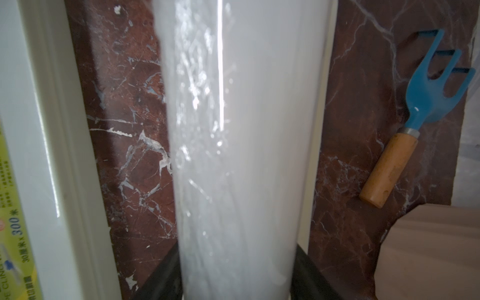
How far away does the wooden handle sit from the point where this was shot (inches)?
Approximately 7.1 inches.

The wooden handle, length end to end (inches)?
Approximately 3.2 inches.

